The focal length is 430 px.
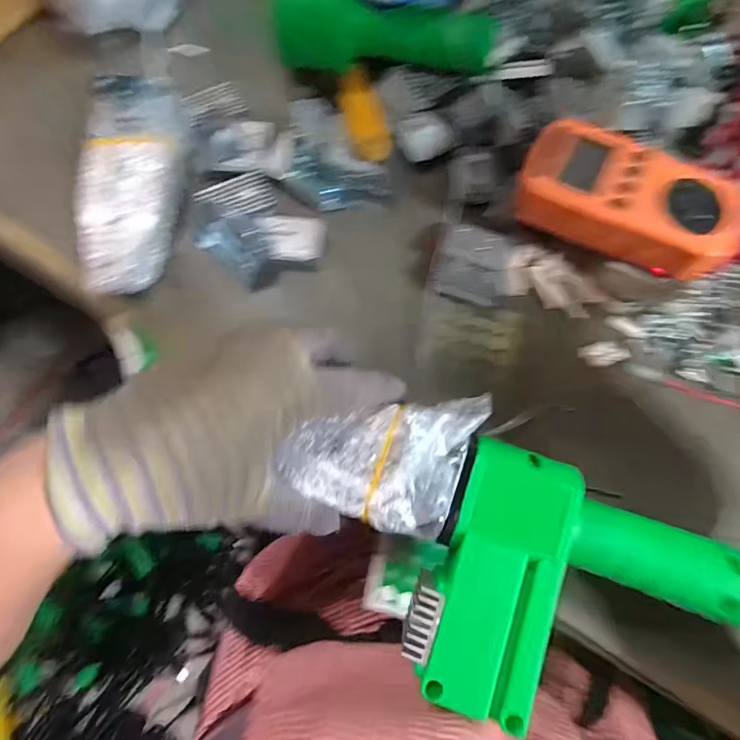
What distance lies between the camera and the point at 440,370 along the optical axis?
29.8 cm

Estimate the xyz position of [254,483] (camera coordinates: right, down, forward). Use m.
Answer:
(-0.053, 0.052, 0.199)

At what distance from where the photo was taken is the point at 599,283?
0.318 m

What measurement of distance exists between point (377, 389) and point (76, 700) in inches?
39.29

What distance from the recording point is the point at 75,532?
173 mm

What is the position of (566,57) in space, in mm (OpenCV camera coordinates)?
(151, -239, 332)

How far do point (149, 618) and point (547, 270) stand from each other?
0.993 m

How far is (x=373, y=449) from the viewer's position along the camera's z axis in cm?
22.8

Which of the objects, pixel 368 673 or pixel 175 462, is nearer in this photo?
pixel 175 462

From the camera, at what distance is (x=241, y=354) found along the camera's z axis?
0.653 feet

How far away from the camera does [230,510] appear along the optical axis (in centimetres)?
19.7

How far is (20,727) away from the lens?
769 millimetres

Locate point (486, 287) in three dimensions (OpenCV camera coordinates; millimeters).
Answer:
(84, -60, 315)

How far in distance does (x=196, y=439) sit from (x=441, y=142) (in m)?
0.290

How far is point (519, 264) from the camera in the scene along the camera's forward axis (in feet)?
1.060

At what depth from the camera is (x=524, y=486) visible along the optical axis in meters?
0.201

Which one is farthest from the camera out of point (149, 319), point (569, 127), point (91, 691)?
point (91, 691)

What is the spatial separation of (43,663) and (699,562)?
104.8cm

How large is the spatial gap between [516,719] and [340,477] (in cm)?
12.5

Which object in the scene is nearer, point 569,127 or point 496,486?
point 496,486

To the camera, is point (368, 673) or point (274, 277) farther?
point (274, 277)

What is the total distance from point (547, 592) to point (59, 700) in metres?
1.020

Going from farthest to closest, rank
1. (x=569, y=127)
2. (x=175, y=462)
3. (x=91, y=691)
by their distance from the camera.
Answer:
(x=91, y=691)
(x=569, y=127)
(x=175, y=462)
